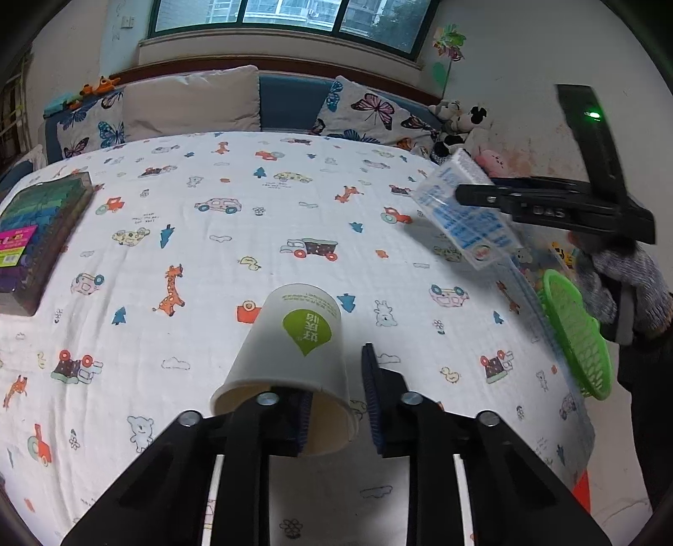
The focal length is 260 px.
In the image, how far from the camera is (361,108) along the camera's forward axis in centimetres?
93.7

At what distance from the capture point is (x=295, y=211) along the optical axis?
0.28 meters

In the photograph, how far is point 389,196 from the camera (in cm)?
35.8

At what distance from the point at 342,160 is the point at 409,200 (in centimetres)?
13.4

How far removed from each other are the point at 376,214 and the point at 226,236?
18.1cm

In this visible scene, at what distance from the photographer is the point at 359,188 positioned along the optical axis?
0.35 metres

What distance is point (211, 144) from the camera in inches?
13.94

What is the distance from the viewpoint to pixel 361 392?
0.17 meters

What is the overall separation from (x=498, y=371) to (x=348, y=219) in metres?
0.23

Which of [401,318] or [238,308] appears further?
[401,318]

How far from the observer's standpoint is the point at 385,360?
0.19m

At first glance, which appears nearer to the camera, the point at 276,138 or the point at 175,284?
the point at 175,284

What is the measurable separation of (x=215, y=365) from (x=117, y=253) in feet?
0.54

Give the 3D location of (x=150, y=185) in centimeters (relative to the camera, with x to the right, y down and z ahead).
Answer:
(-24.4, -13.2, 25.7)

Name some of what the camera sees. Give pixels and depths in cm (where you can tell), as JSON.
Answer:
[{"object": "bed", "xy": [253, 202], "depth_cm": 27.4}, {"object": "basket", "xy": [576, 332]}]

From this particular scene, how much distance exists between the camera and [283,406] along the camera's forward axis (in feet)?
0.26

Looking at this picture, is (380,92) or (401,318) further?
(380,92)

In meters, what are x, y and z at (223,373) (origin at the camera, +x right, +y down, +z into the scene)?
(-0.076, 0.059, 0.156)
